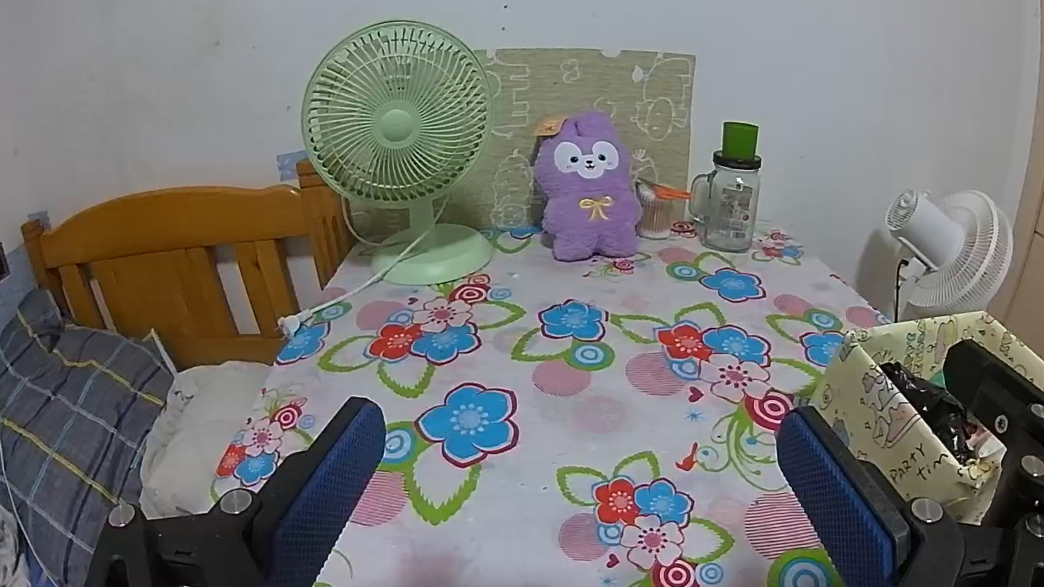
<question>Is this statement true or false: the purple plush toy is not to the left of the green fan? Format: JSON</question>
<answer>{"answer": "true"}</answer>
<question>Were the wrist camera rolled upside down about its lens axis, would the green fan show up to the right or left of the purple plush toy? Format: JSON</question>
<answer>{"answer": "right"}</answer>
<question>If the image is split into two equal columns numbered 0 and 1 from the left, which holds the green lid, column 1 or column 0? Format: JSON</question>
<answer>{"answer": "column 1"}</answer>
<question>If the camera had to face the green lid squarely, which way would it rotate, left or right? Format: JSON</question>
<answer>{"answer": "right"}</answer>
